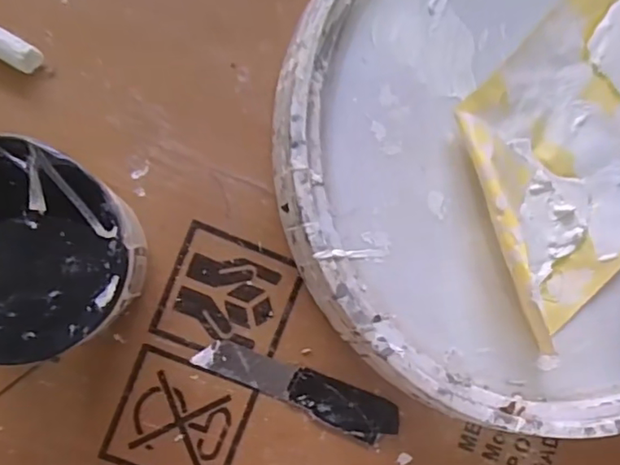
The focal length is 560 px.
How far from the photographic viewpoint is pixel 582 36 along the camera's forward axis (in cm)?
30.4

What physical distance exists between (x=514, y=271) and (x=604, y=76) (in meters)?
0.12

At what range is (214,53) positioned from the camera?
0.969ft

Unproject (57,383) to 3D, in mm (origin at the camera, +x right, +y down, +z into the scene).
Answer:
(-125, 74, 269)

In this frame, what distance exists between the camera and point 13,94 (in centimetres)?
27.3

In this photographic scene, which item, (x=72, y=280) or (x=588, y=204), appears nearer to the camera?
(x=72, y=280)

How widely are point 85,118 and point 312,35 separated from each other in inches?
4.56

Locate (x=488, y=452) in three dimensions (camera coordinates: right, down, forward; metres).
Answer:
(0.099, 0.123, 0.305)

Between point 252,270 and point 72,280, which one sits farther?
point 252,270

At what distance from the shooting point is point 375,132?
0.934ft

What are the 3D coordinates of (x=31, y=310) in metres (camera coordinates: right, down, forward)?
(-0.103, 0.029, 0.203)

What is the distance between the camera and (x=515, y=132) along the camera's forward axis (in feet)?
0.96

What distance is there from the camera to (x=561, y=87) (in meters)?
0.30

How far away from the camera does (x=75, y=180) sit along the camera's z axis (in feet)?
0.67

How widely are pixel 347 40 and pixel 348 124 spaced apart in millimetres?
40

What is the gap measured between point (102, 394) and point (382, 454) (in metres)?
0.15

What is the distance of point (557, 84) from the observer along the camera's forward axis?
300 mm

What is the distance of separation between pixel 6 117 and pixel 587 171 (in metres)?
0.29

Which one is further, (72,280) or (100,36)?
(100,36)

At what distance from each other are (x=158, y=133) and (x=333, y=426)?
0.17 m

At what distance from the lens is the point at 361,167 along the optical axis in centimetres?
28.2
